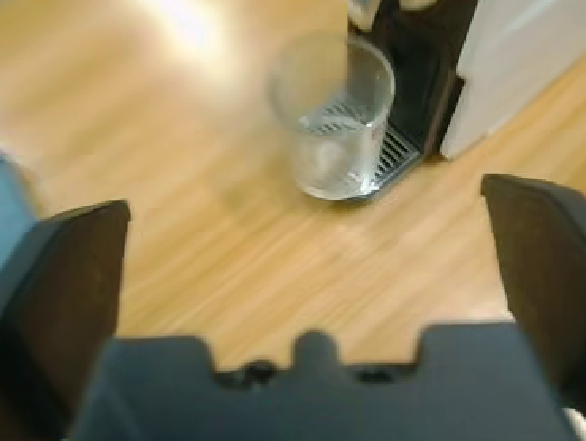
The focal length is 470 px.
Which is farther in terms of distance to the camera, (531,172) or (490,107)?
(531,172)

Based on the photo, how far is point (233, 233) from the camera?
0.358 meters

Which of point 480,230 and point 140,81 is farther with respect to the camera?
point 140,81

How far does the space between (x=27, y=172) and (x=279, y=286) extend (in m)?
0.230

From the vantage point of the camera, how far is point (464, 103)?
0.982 feet

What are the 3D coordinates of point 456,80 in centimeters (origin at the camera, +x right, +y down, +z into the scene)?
(9.8, -8.3, 28.0)

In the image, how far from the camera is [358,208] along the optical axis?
358 millimetres

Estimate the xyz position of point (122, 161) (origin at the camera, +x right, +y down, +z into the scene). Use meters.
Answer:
(-0.139, -0.048, 0.390)

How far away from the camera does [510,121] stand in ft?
1.242

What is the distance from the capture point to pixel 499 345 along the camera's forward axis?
0.055 m

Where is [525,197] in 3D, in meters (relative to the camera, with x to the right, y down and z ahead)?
(0.051, -0.005, 0.102)

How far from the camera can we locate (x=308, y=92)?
0.321 metres

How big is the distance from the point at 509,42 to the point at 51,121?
14.12 inches

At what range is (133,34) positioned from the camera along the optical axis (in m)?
0.442

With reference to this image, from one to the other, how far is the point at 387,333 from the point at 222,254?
13.3 centimetres

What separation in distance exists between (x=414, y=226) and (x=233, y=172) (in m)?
0.148

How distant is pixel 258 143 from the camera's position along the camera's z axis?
1.270 feet

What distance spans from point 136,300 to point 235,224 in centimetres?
9.0

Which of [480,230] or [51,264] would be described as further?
[480,230]

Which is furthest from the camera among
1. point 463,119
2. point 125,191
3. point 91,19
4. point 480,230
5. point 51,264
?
point 91,19

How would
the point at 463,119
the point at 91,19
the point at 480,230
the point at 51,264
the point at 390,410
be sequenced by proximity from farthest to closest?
the point at 91,19, the point at 480,230, the point at 463,119, the point at 51,264, the point at 390,410

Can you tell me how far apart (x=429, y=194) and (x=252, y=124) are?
155 millimetres

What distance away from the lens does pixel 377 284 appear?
33.3cm
